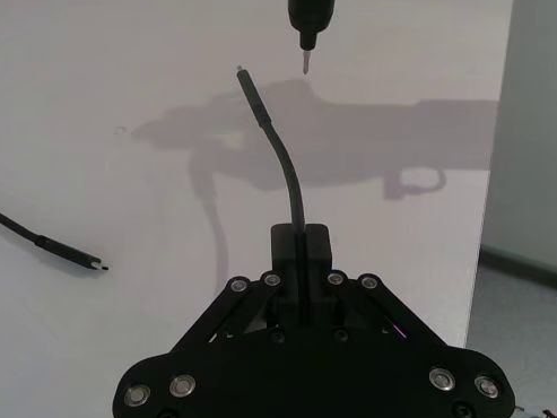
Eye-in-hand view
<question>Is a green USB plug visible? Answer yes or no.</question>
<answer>No.</answer>
<question>Need the farther of the surface at [170, 391] and the surface at [505, 153] from the camera.</question>
<answer>The surface at [505, 153].</answer>
<question>Where in the image can you see a slim plug? (Use 'NOT_FOUND' if it's out of view.)</question>
<answer>[252, 92]</answer>
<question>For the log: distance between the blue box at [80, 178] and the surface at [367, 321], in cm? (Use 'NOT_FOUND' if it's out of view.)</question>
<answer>NOT_FOUND</answer>
